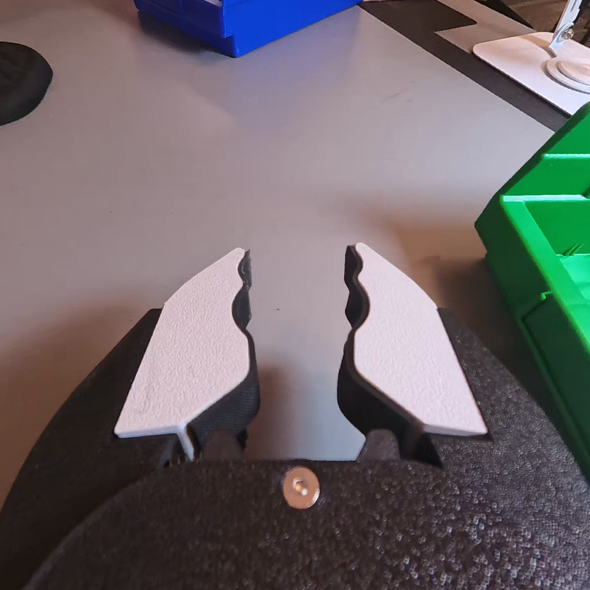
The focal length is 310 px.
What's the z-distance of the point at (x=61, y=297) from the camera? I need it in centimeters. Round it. Roughly 19 centimeters.
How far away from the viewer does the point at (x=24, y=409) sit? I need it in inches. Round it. The depth is 6 inches.
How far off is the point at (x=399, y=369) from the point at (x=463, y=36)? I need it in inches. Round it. Somewhere around 21 inches.
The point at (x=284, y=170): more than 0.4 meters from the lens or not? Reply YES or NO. NO
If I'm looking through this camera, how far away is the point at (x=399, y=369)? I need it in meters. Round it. About 0.08 meters from the camera.
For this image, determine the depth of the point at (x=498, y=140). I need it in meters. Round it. Approximately 0.28 meters.
